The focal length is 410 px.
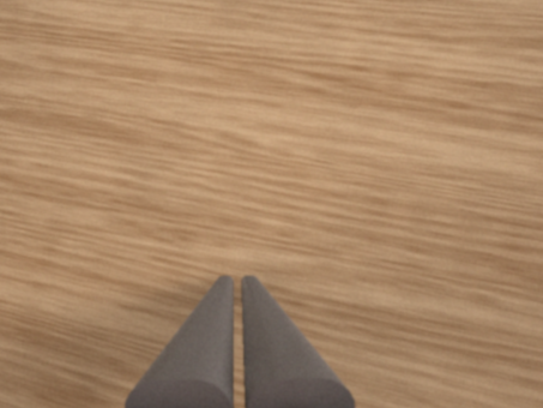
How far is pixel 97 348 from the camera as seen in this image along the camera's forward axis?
12.5 centimetres

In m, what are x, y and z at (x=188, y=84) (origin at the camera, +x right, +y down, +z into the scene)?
(-0.030, -0.043, 0.143)

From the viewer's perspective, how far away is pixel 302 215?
0.131 meters

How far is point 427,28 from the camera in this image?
0.468ft

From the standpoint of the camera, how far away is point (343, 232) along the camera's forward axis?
0.130 metres

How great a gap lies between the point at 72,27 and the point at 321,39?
9.5 cm

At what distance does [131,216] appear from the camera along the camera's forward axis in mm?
134

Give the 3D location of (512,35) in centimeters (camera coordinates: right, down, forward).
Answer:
(7.8, -5.5, 14.0)

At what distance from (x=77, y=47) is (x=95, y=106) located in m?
0.027

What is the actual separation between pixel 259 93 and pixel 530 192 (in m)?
0.088

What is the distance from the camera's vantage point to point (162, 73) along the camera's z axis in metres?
0.144

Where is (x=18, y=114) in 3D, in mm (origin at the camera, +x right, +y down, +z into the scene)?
(-95, -33, 144)

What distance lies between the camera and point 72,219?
0.134 m

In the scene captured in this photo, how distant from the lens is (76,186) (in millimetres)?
137

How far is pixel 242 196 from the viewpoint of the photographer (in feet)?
0.438
